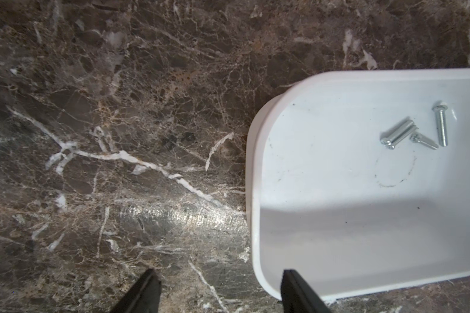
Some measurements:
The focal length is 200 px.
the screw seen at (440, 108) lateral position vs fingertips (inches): right 9
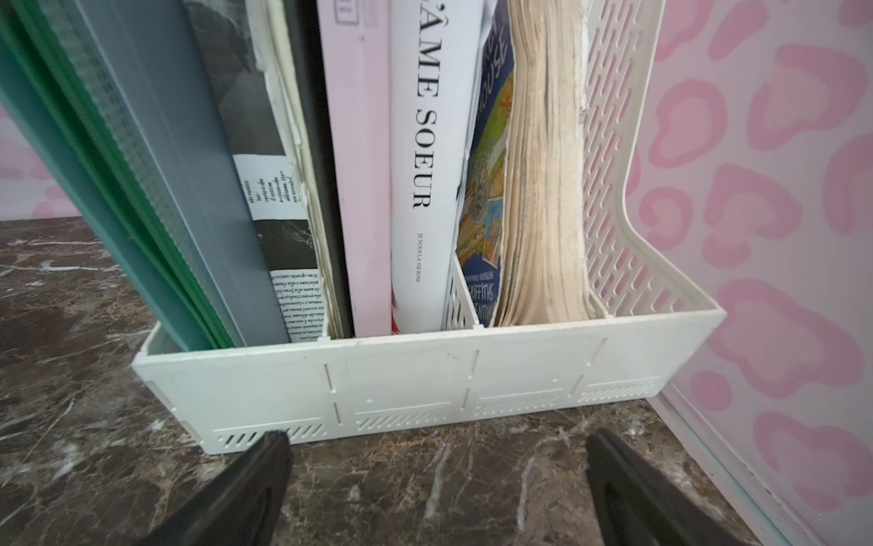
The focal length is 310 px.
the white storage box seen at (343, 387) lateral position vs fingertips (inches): left 2
